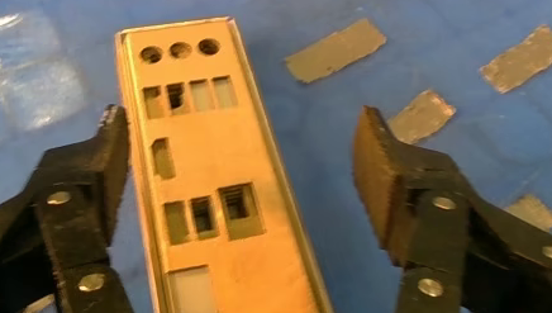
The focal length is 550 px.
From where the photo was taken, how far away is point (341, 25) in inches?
9.54

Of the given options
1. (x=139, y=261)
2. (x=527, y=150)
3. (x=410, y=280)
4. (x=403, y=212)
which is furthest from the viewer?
(x=527, y=150)

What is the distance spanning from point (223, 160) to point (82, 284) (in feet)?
0.286

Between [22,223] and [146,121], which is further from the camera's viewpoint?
[146,121]

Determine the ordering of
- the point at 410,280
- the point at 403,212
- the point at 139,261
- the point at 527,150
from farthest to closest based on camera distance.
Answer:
the point at 527,150 → the point at 139,261 → the point at 403,212 → the point at 410,280

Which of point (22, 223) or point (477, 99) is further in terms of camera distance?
point (477, 99)

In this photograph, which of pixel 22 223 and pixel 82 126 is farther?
pixel 82 126

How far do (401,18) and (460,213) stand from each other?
0.150 metres

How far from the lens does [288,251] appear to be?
164mm

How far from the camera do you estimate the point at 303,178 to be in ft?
0.665

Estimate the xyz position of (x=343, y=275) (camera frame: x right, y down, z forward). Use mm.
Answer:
(21, 38, 187)

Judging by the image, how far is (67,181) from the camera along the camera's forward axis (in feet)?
0.385

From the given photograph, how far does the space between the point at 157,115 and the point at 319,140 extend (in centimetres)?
6.4

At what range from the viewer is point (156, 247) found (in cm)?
16.0

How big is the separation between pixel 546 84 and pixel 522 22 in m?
0.035

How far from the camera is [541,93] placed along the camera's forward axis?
234mm

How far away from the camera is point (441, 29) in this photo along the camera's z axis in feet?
0.810

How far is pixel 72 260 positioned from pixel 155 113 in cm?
9.5

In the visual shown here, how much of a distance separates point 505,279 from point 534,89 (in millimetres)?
145

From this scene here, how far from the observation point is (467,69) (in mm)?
237

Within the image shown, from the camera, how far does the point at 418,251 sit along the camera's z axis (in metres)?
0.106

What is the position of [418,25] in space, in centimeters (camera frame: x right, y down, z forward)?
(6.2, -5.8, 24.7)

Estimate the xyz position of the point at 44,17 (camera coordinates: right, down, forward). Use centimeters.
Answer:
(-10.1, -6.1, 22.8)
